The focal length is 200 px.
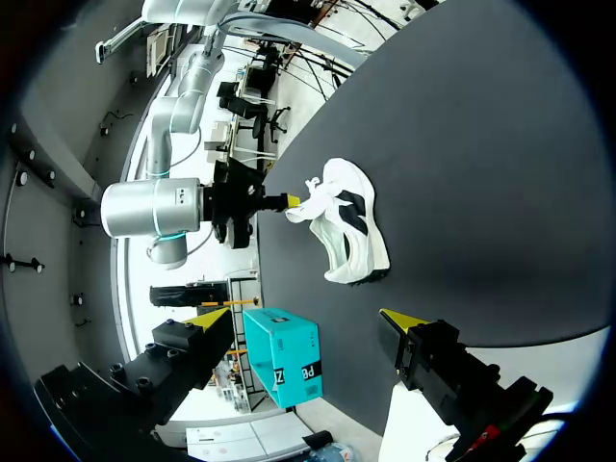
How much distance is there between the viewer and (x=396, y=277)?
353mm

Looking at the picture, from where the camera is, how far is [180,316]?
2.695m

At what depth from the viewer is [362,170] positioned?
1.425 ft

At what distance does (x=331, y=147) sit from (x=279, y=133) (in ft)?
9.871

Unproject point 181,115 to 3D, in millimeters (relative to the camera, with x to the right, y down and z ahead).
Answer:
(-375, -362, 448)

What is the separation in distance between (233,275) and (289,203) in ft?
10.223

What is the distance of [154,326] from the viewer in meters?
2.430

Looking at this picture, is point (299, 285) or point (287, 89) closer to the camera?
point (299, 285)

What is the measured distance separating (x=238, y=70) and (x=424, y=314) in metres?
5.345

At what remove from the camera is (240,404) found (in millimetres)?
2532

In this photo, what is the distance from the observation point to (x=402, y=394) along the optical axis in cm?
16.2

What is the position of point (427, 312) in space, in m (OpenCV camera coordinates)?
(0.208, 0.130, 0.284)

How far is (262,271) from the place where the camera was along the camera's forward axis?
110.1 centimetres

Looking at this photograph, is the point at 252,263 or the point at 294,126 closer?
the point at 294,126

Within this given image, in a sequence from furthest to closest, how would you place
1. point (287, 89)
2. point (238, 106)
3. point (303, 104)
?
point (287, 89) → point (238, 106) → point (303, 104)

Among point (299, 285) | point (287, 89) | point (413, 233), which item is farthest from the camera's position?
point (287, 89)

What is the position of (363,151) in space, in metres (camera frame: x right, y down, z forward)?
(0.133, -0.196, 0.430)

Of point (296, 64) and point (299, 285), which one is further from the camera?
point (296, 64)

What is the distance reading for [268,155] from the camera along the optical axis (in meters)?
3.345

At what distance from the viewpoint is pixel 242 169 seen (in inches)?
87.63

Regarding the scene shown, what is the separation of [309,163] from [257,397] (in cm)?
421.8

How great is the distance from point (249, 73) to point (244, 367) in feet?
20.437

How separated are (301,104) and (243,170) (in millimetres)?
1272
